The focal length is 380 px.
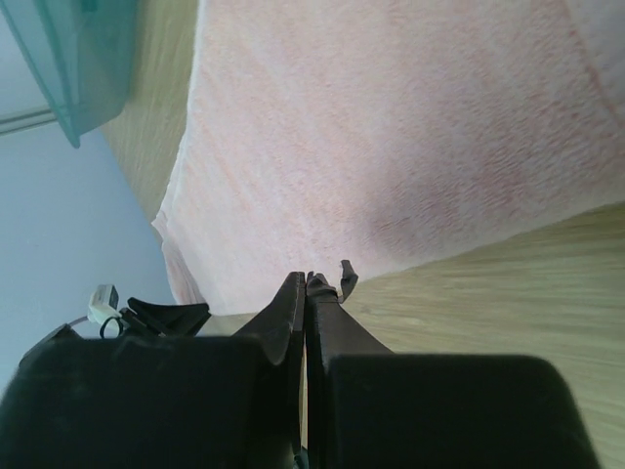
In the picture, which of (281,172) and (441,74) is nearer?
(441,74)

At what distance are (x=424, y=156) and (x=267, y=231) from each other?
0.176m

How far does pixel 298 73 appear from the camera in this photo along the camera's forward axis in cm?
18.4

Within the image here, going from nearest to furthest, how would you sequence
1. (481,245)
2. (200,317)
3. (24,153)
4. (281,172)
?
(481,245) < (281,172) < (200,317) < (24,153)

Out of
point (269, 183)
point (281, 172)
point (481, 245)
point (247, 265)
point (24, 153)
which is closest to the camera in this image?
point (481, 245)

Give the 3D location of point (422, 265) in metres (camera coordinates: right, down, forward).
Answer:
(0.049, 0.014, 0.172)

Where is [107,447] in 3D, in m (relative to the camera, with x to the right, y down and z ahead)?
(-0.017, 0.017, 0.031)

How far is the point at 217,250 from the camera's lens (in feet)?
1.467

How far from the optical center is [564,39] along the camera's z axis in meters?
0.093

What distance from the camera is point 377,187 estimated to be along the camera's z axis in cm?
17.4

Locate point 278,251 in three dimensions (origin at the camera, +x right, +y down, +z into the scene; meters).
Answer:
(-0.027, 0.014, 0.299)

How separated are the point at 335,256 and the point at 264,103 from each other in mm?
99

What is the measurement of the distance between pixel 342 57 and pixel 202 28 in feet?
0.441

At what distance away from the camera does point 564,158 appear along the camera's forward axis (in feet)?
0.345

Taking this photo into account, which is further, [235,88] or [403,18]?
[235,88]

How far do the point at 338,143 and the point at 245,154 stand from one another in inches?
4.25

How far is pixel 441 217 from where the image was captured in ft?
0.493

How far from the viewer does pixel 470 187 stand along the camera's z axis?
5.27 inches

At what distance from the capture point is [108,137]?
75.1 cm

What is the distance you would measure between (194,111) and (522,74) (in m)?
0.269

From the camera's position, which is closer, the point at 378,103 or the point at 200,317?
the point at 378,103

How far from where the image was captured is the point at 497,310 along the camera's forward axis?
14.8 centimetres

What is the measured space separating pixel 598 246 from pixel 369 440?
0.110m
